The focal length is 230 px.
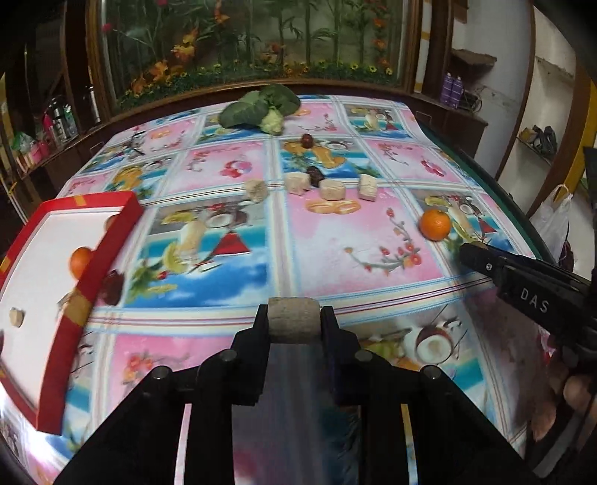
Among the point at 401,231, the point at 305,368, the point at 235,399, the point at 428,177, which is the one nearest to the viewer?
the point at 235,399

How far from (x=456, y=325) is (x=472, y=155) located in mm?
1599

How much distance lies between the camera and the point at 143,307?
0.141 meters

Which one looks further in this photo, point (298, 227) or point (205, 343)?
point (298, 227)

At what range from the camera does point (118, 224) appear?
17.0 cm

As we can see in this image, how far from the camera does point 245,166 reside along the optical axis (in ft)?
0.860

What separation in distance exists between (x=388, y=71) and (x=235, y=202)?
1.300m

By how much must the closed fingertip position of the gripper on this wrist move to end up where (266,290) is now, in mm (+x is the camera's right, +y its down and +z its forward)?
(-19, -9, 23)

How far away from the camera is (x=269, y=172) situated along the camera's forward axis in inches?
9.90

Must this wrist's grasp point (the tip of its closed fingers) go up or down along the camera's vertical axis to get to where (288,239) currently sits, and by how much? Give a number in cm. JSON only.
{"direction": "up", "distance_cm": 4.5}

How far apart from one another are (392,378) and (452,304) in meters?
0.121

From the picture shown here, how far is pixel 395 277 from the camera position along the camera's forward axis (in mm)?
161

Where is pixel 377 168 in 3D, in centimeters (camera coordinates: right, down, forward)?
(10.6, -10.9, 27.0)

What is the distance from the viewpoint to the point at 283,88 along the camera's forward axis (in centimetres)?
30.7

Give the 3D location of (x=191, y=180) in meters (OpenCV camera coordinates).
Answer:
(-0.125, -0.087, 0.247)

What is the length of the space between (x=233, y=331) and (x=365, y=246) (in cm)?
11.9

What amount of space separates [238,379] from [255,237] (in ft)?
0.433

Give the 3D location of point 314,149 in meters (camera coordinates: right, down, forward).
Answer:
(0.026, -0.143, 0.298)

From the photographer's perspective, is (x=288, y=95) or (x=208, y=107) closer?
(x=288, y=95)

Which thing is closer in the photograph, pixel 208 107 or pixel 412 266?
pixel 412 266

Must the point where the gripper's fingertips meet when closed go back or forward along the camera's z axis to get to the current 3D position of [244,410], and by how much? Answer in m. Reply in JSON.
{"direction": "back", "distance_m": 0.028}

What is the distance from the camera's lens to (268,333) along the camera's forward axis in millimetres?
97

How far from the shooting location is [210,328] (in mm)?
134

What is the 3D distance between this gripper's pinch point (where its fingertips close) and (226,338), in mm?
46

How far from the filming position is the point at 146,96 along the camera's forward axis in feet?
2.689

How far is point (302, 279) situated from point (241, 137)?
0.923 feet

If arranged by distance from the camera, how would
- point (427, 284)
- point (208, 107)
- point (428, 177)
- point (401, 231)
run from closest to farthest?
point (427, 284) < point (401, 231) < point (428, 177) < point (208, 107)
